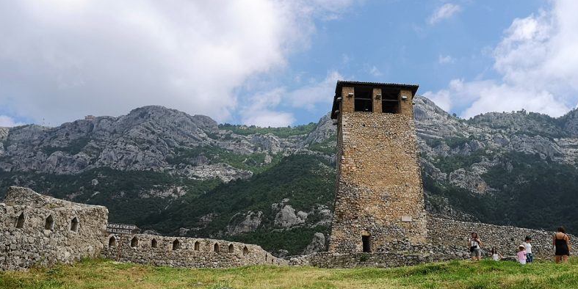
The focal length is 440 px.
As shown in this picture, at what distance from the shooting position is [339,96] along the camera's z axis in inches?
1039

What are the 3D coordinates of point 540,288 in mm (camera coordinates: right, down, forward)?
(5210, 2993, 8872)

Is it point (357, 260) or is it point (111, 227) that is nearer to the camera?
point (357, 260)

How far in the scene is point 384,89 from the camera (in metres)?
26.4

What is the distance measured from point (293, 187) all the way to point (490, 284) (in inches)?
1926

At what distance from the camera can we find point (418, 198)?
2320cm

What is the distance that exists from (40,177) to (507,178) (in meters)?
79.0

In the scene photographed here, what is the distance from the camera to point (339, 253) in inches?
832

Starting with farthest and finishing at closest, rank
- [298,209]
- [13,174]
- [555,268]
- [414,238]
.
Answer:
[13,174], [298,209], [414,238], [555,268]

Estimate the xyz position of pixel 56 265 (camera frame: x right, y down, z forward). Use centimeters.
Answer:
(-726, 380, 1434)

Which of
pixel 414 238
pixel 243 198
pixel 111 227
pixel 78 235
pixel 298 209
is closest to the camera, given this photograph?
pixel 78 235

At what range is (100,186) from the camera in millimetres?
73790

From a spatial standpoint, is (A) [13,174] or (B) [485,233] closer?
(B) [485,233]

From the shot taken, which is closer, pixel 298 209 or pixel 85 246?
pixel 85 246

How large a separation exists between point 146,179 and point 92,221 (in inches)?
2485

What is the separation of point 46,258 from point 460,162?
70.9 m

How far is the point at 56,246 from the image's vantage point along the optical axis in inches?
573

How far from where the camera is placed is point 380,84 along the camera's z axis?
2589cm

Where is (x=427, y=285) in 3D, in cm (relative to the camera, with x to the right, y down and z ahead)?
(334, 340, 1043)

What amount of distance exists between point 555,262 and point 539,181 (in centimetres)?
5723

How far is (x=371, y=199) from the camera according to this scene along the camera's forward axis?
23116mm

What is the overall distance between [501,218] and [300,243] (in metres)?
29.4

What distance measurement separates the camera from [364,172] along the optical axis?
77.8 feet
